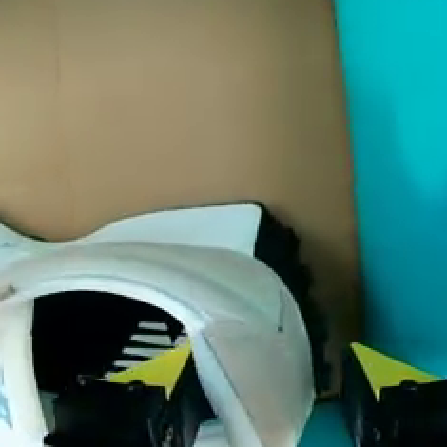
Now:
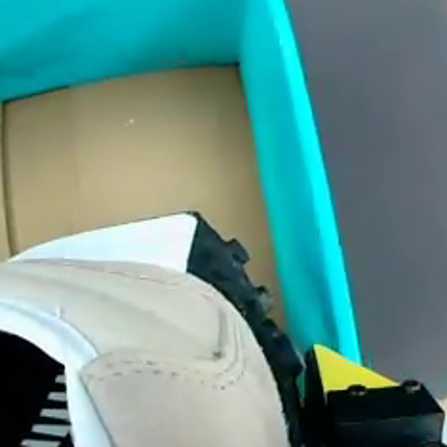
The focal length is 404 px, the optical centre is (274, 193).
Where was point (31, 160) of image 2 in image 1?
[0, 39]
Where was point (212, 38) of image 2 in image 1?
out of view
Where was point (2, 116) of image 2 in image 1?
out of view
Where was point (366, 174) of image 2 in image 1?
out of view
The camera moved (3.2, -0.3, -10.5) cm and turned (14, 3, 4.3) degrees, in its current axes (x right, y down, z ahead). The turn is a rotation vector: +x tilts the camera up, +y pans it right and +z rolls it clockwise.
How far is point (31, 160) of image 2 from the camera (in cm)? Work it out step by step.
Same point in image 1: (0, 39)
Lens distortion: too large to triangulate
Depth ≈ 28.5 cm
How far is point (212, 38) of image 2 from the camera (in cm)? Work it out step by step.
Same point in image 1: out of view, so can't triangulate
Depth ≈ 27.9 cm
